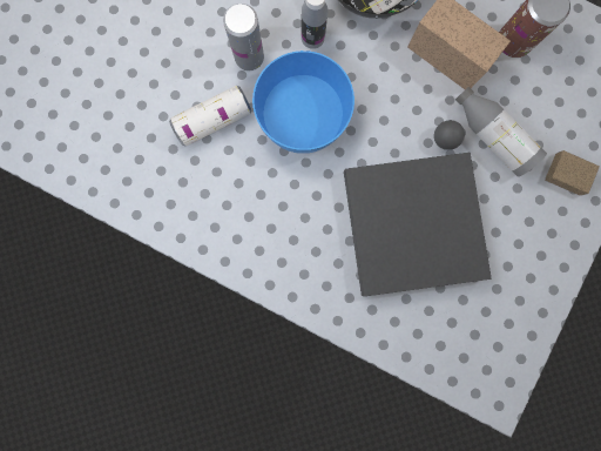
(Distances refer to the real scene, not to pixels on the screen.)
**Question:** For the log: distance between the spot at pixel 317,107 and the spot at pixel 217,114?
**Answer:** 17.7 centimetres

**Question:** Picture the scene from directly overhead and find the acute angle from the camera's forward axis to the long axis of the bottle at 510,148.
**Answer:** 46°

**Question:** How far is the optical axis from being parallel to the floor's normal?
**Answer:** 5°

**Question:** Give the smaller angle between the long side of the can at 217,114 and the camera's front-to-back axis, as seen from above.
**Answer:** 60°

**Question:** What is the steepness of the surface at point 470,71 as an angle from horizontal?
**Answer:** 90°

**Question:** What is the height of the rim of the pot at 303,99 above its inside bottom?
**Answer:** 6.7 centimetres

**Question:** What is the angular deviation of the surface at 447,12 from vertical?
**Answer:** 90°

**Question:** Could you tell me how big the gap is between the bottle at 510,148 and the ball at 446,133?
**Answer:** 1.4 centimetres

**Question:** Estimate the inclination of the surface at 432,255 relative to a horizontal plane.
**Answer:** 0°

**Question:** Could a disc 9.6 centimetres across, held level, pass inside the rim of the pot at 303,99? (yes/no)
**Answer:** yes

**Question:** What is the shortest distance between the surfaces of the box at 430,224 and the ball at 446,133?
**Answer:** 1.0 centimetres

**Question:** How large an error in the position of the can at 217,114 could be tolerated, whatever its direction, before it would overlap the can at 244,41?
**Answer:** 4.0 centimetres

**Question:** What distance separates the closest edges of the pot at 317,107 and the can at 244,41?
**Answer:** 3.3 centimetres

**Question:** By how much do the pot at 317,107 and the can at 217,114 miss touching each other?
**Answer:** 1.1 centimetres

